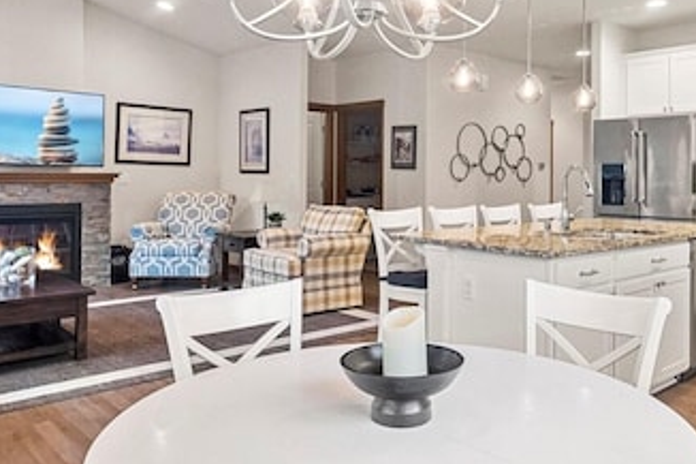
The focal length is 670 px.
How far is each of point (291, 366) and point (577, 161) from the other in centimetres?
893

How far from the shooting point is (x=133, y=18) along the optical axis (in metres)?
7.65

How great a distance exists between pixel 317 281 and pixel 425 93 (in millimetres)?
2853

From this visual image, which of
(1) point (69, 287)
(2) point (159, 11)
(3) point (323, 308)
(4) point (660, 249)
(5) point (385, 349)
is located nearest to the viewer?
(5) point (385, 349)

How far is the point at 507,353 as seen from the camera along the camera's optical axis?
5.58 ft

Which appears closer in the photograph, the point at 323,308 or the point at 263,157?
the point at 323,308

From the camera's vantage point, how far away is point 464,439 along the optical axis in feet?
3.87

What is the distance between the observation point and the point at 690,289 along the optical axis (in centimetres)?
376

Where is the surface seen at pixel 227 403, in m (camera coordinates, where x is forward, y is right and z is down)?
(1.40, -0.23, 0.33)

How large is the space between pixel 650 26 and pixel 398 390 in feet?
19.8

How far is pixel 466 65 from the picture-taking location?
4324 millimetres

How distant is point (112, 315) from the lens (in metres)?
5.79

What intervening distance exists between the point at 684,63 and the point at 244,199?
5.07 m

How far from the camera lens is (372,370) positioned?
4.50 ft

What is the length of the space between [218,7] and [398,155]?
8.53 ft

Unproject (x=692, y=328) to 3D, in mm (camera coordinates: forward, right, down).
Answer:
(3791, 2005, 554)

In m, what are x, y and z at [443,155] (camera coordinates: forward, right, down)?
(7.65, 1.11, -0.90)

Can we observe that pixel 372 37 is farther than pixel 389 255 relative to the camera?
Yes

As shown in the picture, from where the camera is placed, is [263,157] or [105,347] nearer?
[105,347]

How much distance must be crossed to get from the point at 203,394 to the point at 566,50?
7202 mm

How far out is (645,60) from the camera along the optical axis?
18.8 ft

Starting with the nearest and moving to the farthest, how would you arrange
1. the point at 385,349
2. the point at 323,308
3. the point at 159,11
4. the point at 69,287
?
the point at 385,349, the point at 69,287, the point at 323,308, the point at 159,11

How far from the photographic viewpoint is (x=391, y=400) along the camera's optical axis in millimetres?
1241
